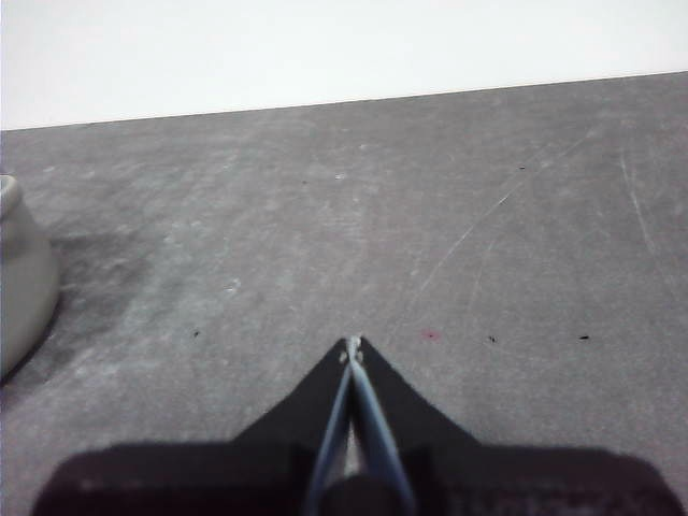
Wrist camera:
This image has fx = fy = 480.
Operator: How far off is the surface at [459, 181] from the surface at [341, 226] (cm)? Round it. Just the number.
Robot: 13
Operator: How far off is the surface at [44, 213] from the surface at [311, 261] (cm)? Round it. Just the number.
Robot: 34
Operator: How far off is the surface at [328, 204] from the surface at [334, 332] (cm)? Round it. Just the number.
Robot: 18
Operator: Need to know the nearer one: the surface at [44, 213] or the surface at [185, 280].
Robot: surface at [185, 280]
